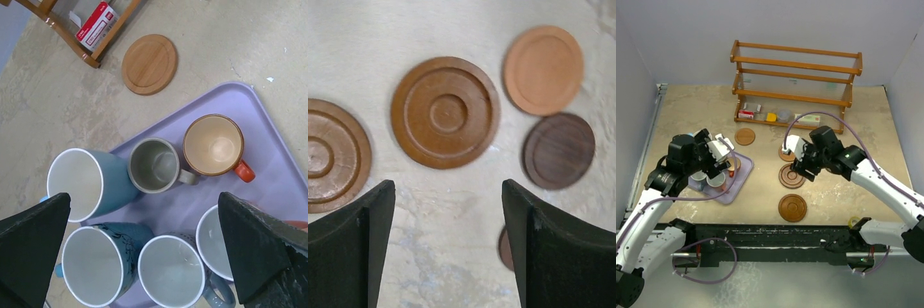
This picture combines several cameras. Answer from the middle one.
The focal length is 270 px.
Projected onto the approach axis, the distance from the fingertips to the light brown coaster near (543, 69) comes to 16.2 cm.
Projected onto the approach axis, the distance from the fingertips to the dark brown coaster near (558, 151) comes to 11.4 cm.
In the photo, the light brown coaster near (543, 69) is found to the right of the gripper.
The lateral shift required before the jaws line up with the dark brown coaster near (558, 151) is 12.3 cm to the right.
